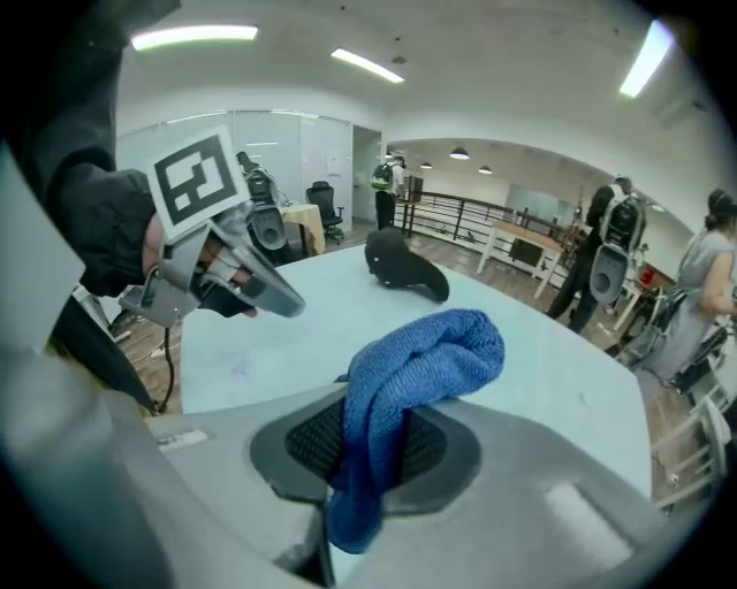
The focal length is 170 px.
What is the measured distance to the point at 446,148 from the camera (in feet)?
10.45

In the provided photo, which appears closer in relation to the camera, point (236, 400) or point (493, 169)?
point (236, 400)

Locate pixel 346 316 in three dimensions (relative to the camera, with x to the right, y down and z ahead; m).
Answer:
(-0.051, 0.045, 0.362)

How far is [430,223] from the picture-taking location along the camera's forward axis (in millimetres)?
3883

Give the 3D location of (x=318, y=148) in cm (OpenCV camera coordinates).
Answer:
(-93.4, -265.4, 251.1)

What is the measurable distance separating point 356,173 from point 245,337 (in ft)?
14.95

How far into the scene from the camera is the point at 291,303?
175mm

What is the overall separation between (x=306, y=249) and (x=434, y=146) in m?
3.90

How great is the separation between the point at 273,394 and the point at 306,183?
3.47 metres

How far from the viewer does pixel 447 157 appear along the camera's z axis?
129.49 inches

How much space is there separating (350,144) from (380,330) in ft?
13.20

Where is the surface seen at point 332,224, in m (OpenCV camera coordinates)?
(-0.651, -1.218, 2.815)

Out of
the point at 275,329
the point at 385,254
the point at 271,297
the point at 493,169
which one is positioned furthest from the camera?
the point at 493,169

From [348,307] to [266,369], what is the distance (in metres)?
0.21

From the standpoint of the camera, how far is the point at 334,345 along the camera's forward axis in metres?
0.30

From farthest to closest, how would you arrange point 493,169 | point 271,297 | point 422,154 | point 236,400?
point 422,154 > point 493,169 > point 236,400 > point 271,297

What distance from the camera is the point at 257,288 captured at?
0.451 feet

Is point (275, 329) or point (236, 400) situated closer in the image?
point (236, 400)

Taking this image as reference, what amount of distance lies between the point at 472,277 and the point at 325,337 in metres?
2.36

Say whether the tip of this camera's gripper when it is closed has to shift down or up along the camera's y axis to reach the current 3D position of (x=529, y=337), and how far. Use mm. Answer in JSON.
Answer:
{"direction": "down", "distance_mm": 48}

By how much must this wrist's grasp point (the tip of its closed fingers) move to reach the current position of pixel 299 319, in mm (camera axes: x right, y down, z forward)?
(-141, -3, 243)

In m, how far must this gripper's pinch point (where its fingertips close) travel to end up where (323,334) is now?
0.23

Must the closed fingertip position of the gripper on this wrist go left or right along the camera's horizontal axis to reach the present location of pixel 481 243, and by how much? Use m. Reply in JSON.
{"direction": "right", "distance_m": 2.315}

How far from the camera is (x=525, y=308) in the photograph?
422mm

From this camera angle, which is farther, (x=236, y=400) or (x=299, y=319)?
(x=299, y=319)

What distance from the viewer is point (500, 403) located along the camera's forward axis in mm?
210

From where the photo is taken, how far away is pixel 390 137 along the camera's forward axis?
3.13 meters
